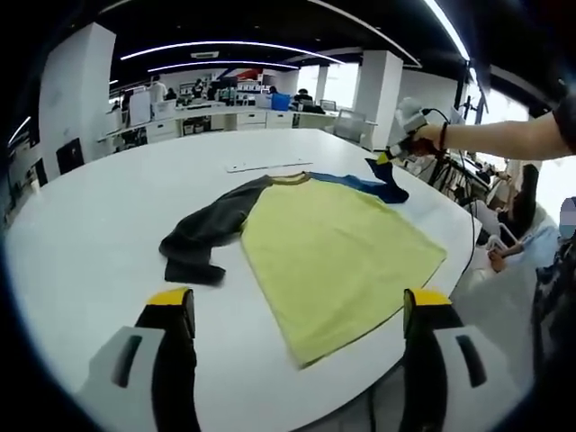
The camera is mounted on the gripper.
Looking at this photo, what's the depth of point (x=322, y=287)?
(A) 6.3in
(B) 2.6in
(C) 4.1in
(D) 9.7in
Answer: (D)
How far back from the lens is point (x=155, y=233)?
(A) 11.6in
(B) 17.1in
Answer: (A)
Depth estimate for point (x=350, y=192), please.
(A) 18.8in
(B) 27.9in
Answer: (A)
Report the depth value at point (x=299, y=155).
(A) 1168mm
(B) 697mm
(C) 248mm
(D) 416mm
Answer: (B)
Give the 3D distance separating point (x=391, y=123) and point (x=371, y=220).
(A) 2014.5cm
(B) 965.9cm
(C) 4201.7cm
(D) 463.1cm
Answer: (D)
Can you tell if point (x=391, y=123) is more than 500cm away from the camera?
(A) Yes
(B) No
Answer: (B)
